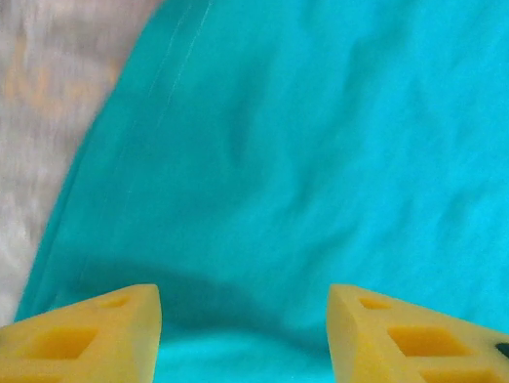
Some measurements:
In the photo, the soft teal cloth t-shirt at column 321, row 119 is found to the right of the gripper.
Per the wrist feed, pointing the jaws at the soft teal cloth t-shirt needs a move up.
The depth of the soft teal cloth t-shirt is 6 inches.
